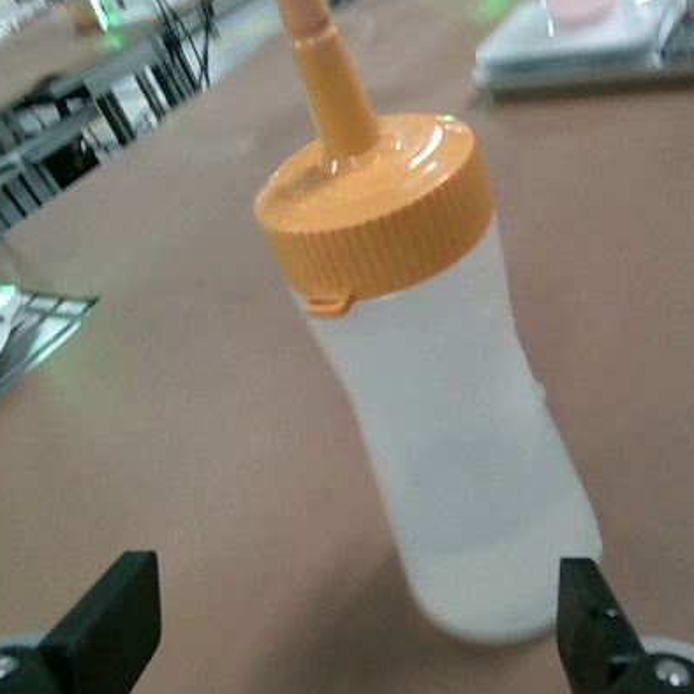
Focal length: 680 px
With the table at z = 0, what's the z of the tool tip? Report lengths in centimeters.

approx. 8.3 centimetres

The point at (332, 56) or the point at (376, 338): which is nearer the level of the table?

the point at (376, 338)

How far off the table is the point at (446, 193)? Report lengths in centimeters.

approx. 15.6 centimetres

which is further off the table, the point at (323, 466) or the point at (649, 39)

the point at (649, 39)

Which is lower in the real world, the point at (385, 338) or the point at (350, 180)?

the point at (385, 338)

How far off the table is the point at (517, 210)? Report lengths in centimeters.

approx. 0.0 centimetres

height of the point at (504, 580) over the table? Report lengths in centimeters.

approx. 2.9 centimetres

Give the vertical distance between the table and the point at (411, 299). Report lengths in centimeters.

approx. 13.8 centimetres

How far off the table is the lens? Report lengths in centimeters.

approx. 22.2 centimetres

